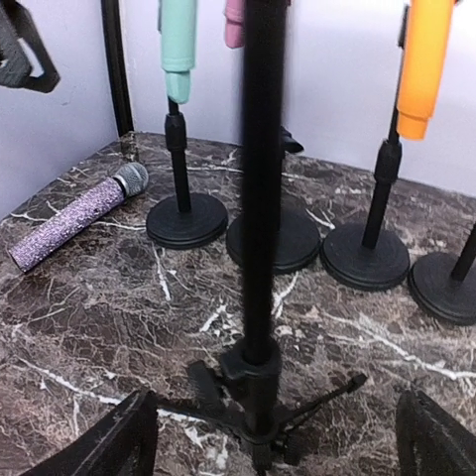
Q: How far forward until the jaws are level with the tripod stand located at (263, 197)?
A: 0.7 centimetres
Q: distance left right from fingers to the tripod stand located at (263, 197)?
A: Left by 0.3 centimetres
